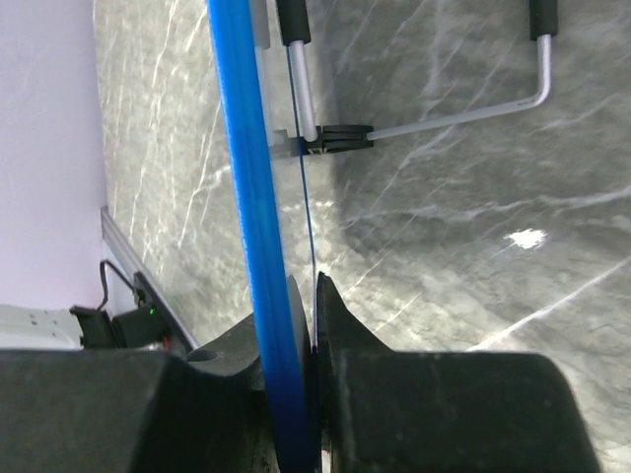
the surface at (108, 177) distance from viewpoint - 69.5 cm
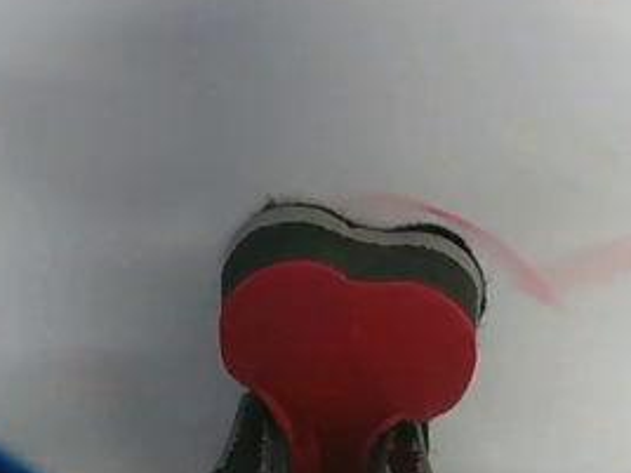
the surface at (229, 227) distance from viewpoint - 13.4 cm
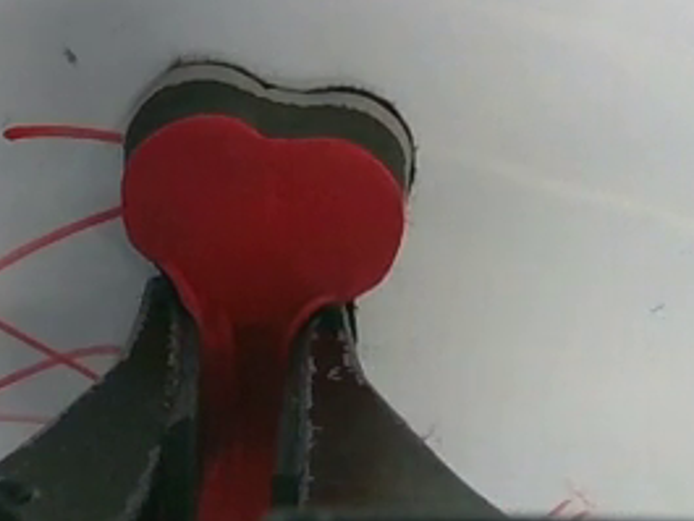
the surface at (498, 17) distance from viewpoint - 13.0 cm
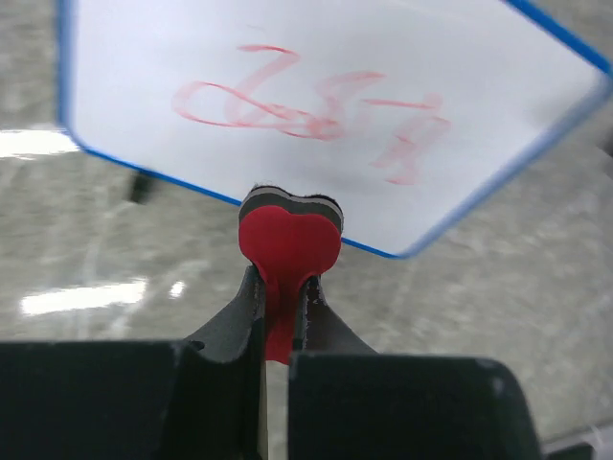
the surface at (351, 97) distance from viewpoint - 23.0 cm
